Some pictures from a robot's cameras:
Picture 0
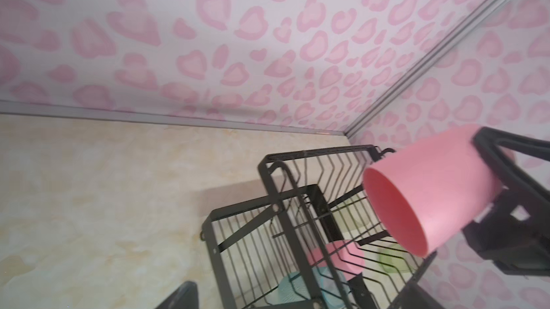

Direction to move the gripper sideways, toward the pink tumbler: right.
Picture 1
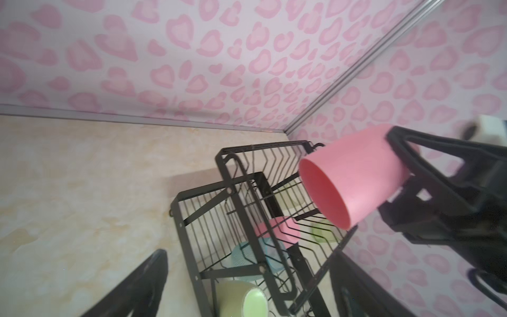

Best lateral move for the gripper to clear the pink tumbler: left.
